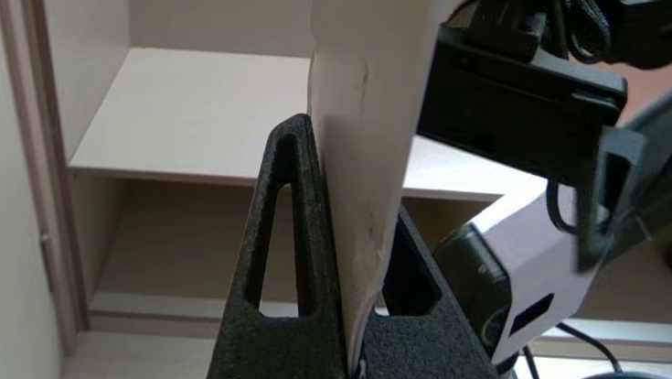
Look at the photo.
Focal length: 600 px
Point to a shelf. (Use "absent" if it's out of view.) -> x=190, y=115
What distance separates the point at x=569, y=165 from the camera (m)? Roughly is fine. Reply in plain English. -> It's roughly 0.26 metres from the lens.
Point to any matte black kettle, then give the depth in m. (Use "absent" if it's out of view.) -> absent
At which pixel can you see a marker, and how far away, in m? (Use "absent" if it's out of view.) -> absent
